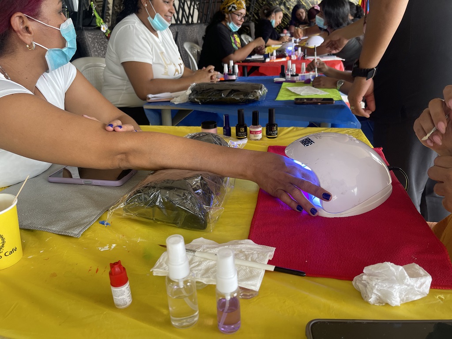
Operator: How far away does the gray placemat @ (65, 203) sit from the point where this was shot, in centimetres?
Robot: 77.3 centimetres
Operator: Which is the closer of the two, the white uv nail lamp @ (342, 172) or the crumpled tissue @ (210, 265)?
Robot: the crumpled tissue
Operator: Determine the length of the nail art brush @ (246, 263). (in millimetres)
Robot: 179 millimetres
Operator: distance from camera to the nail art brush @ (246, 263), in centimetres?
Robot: 58.7 centimetres
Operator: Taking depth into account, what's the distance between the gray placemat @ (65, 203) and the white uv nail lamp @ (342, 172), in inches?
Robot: 17.0 inches
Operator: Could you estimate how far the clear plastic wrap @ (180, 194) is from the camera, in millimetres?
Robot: 709 millimetres
